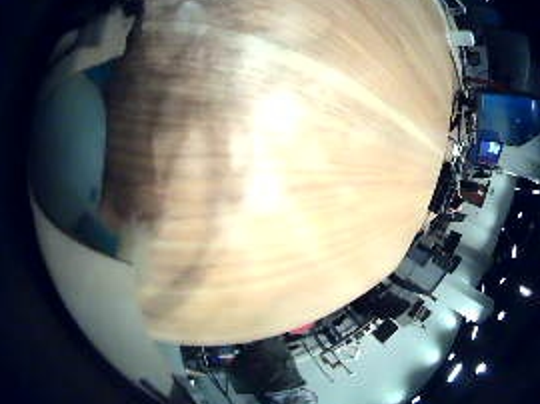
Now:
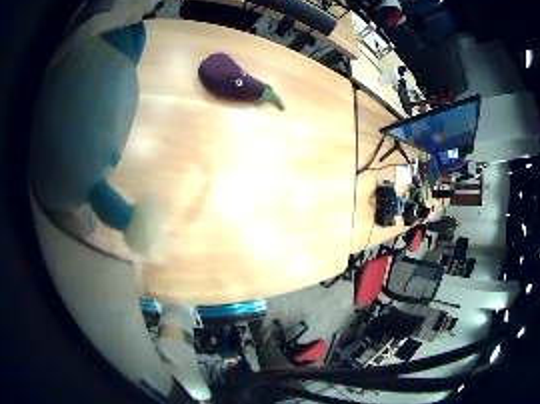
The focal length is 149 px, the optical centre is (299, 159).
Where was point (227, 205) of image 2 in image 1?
[239, 169]
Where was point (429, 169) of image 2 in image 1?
[469, 155]
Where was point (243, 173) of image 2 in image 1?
[323, 46]
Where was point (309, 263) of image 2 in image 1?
[373, 272]
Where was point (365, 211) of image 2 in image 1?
[428, 191]
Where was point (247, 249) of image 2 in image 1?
[289, 285]
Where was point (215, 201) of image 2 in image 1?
[182, 146]
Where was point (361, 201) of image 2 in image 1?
[430, 178]
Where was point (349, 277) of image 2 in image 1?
hidden
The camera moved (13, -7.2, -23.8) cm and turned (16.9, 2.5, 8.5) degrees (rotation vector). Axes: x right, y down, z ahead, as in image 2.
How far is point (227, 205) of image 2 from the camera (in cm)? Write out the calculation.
Same point in image 1: (239, 169)
Lens distortion: too large to triangulate
Estimated depth ≈ 29.9 cm
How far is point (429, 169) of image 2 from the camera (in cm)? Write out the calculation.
Same point in image 1: (469, 155)
Lens distortion: too large to triangulate
Estimated depth ≈ 100.6 cm
